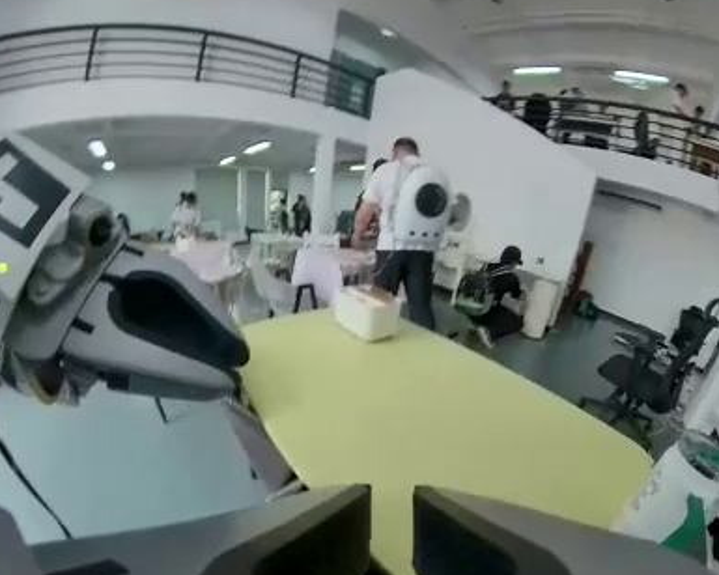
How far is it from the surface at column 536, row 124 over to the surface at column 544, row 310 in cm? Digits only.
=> 397
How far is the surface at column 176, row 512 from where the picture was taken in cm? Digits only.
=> 90
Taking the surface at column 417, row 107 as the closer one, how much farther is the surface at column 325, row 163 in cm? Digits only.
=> 88
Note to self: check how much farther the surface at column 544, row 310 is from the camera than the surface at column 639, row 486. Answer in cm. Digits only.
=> 251
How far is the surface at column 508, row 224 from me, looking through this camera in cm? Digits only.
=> 334
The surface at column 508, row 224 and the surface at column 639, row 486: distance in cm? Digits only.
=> 352
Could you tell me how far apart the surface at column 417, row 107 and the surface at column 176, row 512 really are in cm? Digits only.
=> 539
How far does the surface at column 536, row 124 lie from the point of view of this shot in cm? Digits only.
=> 451
